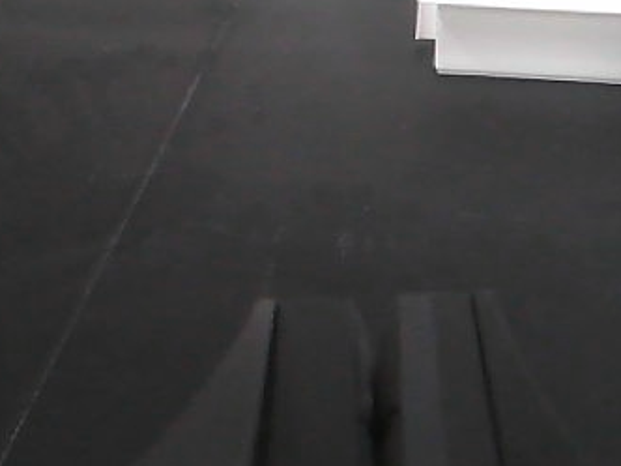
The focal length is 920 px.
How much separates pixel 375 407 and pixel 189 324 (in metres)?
0.269

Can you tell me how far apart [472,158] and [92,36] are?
25.6 centimetres

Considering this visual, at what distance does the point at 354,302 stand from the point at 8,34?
321 mm

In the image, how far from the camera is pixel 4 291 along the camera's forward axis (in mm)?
374

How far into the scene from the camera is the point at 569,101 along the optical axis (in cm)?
49.5

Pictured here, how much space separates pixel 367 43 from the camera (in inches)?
21.87

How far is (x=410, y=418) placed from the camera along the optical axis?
8.9cm

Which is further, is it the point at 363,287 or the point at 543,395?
the point at 363,287

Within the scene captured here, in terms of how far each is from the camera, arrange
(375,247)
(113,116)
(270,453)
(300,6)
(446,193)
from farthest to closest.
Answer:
(300,6)
(113,116)
(446,193)
(375,247)
(270,453)

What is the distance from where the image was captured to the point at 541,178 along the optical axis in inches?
17.10

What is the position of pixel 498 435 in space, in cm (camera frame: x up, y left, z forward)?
(-1.8, -1.7, 8.7)

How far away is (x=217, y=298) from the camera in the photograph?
36.8cm

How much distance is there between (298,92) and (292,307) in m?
0.406

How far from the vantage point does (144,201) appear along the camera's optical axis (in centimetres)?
42.2

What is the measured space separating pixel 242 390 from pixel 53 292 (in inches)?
11.55

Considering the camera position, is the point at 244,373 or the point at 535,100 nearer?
the point at 244,373

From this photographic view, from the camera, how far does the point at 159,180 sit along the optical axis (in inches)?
17.17

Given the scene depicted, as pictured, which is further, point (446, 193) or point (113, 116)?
point (113, 116)

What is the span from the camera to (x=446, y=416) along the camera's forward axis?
0.089 meters

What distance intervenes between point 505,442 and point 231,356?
0.102ft

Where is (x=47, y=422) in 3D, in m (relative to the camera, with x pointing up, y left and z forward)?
(-0.061, 0.086, 0.321)

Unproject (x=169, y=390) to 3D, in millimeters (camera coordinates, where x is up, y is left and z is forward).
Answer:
(-53, 48, 331)

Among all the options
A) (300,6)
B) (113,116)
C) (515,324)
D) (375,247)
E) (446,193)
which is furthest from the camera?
(300,6)
